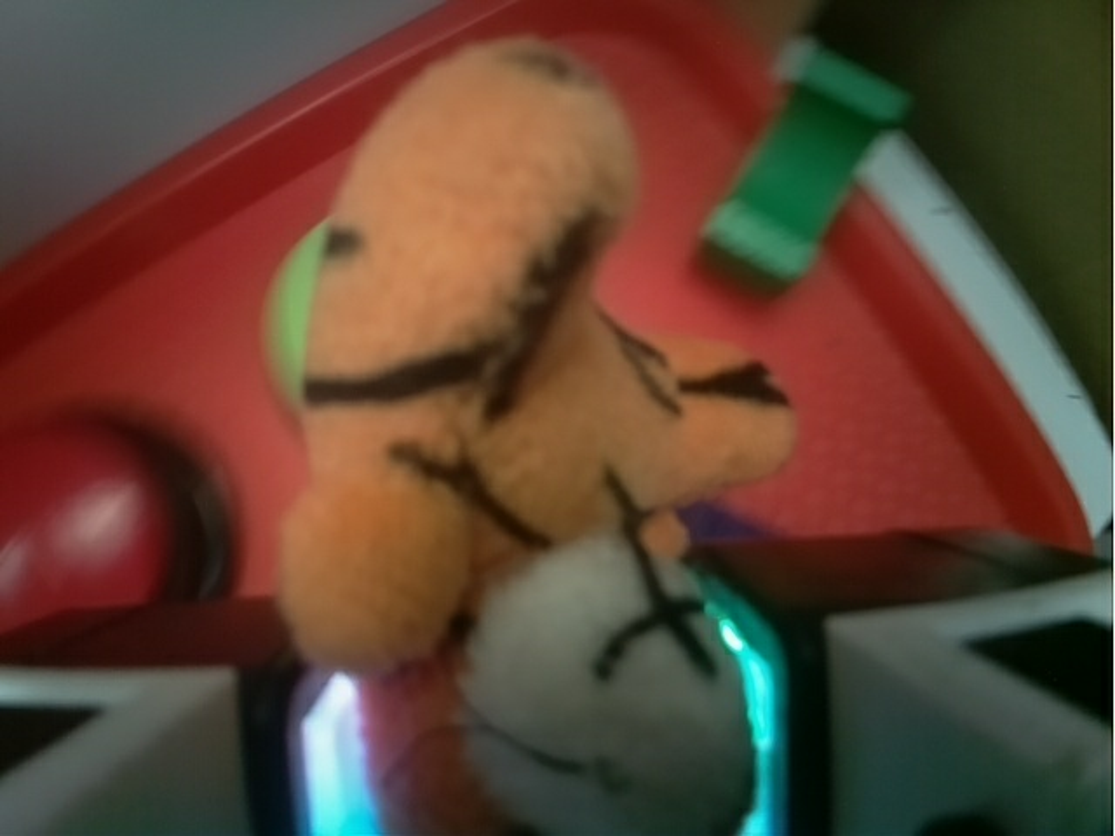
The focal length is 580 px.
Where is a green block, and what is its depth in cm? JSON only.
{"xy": [804, 166], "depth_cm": 16.8}
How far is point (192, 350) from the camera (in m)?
0.179
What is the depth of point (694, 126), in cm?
19.9
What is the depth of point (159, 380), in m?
0.177
